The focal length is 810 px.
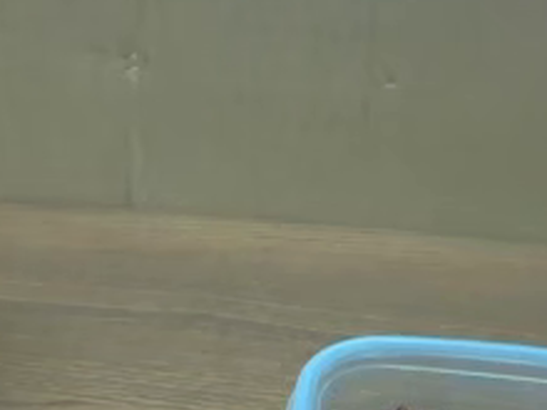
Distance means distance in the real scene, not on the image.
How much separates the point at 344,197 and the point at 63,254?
215 millimetres

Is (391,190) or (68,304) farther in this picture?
(391,190)

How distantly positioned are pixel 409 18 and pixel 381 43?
2.4 centimetres

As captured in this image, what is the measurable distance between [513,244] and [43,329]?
13.62 inches

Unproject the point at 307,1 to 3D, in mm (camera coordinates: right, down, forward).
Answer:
(22, -141, 573)

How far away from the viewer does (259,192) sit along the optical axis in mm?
628

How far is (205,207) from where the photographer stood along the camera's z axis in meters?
0.637

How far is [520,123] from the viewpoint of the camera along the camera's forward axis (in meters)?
0.588

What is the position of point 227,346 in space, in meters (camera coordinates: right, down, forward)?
(-0.027, 0.082, 0.464)

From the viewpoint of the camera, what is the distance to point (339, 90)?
593 mm

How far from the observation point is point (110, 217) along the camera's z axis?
629 mm

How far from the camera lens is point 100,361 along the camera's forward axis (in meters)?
0.443

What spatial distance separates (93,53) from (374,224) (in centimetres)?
24.9

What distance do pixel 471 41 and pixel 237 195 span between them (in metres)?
0.202

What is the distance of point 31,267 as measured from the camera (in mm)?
546

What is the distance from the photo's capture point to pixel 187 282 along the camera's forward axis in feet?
1.750

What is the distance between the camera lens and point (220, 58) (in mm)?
594

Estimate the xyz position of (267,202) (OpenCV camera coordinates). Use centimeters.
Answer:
(-0.6, -0.1, 63.0)

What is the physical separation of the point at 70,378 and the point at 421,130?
31.2 cm
